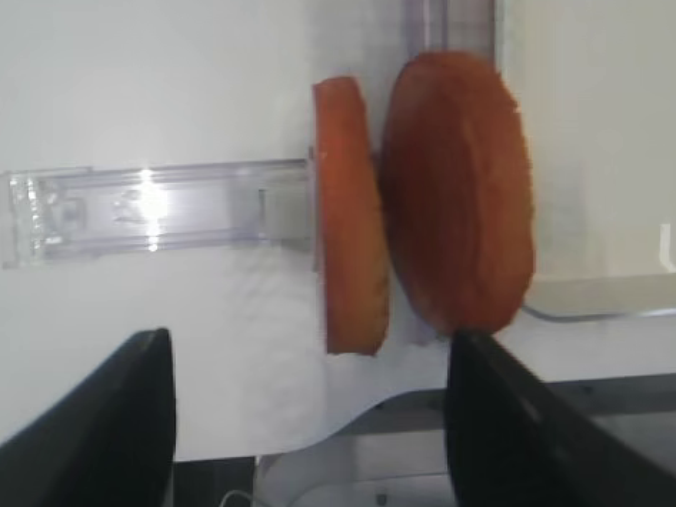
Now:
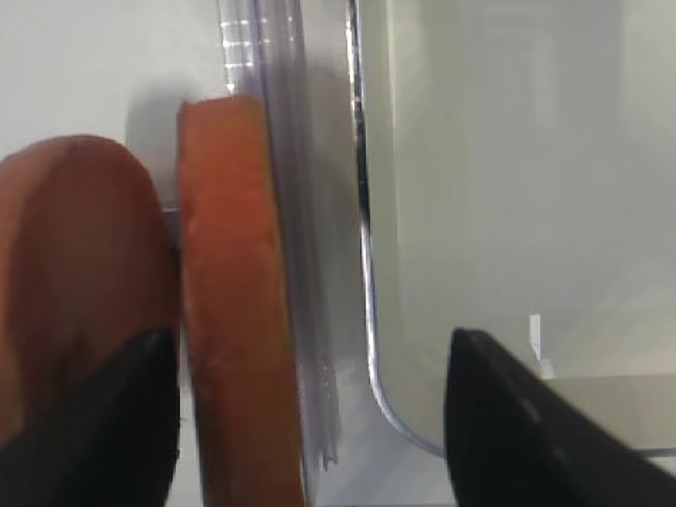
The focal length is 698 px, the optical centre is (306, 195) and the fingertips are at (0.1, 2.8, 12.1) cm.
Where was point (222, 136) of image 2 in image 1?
[473, 69]
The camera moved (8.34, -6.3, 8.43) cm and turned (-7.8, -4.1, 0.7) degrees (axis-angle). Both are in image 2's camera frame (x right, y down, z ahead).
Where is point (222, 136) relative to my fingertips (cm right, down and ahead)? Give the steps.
In image 1: (473, 69)
Lens distortion: small
Corrected for the turn = (473, 69) rotated by (7.8, 4.1, -0.7) degrees = (532, -38)
Disparity in x = 532 - 222 = 310 px
Pixels from centre = 532 - 306 = 226 px
Depth = (focal length * move right - pixels from centre * move ahead) / disparity = (698 * 8.34 - 226 * 8.43) / 310 = (5821.32 - 1905.18) / 310 = 3916.14 / 310 = 12.6 cm
Right of the camera = (x - centre x) * depth / focal length = (222 - 306) * 12.6 / 698 = -1.5 cm
Down from the camera = (y - centre y) * depth / focal length = (136 - 195) * 12.6 / 698 = -1.1 cm
From the fingertips = (right, down, depth) - fingertips = (-1.5, -1.1, 12.6) - (0.1, 2.8, 12.1) = (-1.6, -3.9, 0.5) cm
Is that point where the fingertips would close? no
